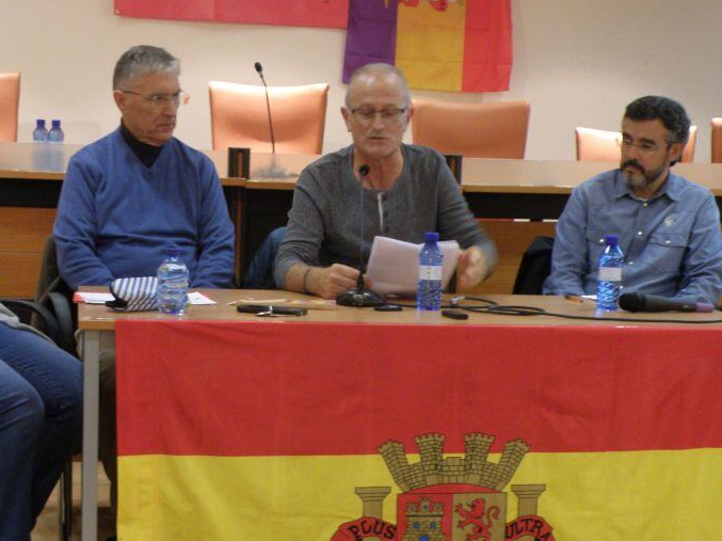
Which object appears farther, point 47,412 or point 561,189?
point 561,189

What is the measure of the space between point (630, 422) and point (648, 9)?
5062 millimetres

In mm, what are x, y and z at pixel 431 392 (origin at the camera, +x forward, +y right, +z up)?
(2047, 136, -235)

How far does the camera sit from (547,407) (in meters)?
2.10

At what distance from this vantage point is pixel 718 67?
6.81 m

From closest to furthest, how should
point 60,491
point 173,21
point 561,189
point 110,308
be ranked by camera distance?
point 110,308 < point 60,491 < point 561,189 < point 173,21

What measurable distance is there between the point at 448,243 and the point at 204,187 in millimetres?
786

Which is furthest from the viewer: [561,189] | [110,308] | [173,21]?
[173,21]

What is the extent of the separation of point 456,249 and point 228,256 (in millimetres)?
706

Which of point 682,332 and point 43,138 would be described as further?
point 43,138

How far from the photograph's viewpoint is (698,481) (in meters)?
2.19

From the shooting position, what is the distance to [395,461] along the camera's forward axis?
2.04 metres

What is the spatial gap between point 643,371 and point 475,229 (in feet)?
2.82

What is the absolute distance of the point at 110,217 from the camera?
9.16 ft

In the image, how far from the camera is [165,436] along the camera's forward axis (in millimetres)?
1969

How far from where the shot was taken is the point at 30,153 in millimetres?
3586

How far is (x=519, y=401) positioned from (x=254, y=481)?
54cm

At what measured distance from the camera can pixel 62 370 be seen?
7.83ft

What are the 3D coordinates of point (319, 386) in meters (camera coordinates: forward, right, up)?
(2.01, -0.08, -0.22)

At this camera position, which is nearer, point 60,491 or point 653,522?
point 653,522

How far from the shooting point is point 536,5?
21.4 ft

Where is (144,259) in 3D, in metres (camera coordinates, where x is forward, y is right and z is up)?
(2.79, -0.57, 0.03)

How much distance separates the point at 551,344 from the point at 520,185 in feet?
6.13
